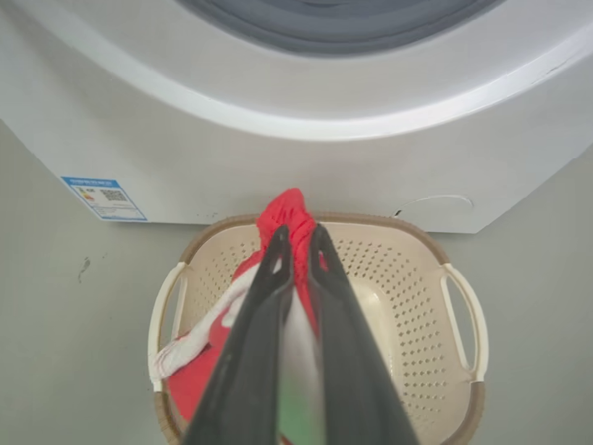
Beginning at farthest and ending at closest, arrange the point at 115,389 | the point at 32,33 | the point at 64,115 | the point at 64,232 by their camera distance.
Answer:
the point at 64,232
the point at 115,389
the point at 64,115
the point at 32,33

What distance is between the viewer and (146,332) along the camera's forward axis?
0.430m

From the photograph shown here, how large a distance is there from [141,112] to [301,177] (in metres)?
0.177

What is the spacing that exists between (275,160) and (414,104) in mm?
155

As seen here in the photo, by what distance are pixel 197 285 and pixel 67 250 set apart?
27.7 centimetres

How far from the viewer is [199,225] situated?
1.655 ft

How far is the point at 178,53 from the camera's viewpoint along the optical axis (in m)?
0.253

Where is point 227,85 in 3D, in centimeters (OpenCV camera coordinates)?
(-6.4, -12.6, 27.8)

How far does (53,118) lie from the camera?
0.293m

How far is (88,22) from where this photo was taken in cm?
23.0

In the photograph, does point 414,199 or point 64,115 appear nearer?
point 64,115

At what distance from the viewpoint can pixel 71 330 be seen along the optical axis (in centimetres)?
42.9

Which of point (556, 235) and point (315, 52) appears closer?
point (315, 52)

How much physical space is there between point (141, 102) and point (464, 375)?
1.318 feet

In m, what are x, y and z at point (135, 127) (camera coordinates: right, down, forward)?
(-0.160, -0.095, 0.302)

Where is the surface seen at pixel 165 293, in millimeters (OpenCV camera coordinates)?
(-123, 67, 290)

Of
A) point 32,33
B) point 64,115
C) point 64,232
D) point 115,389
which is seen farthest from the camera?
point 64,232

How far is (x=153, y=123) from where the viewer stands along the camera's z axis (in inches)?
11.73

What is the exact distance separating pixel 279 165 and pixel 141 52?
0.165m

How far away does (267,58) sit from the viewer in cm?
25.5

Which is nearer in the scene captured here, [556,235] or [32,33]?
[32,33]

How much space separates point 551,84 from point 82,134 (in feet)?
1.456

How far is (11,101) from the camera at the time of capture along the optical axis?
0.275 meters
